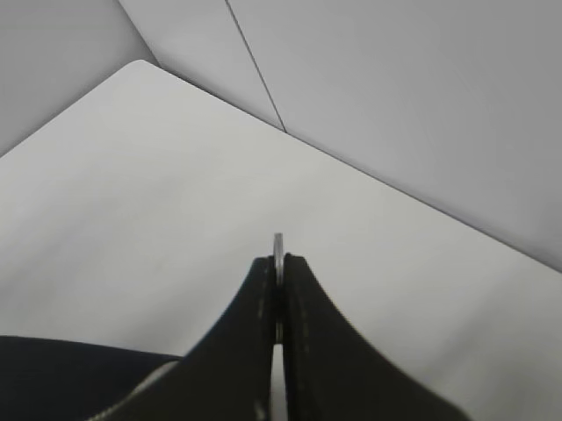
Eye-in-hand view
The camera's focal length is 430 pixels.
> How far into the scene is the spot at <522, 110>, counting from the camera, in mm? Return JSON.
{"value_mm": 207}
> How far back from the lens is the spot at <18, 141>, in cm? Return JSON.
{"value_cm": 69}
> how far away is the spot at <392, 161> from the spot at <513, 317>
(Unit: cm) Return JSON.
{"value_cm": 13}
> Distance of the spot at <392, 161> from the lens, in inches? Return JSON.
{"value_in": 13}
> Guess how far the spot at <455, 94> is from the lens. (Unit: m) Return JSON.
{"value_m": 0.23}
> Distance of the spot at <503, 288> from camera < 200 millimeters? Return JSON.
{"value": false}
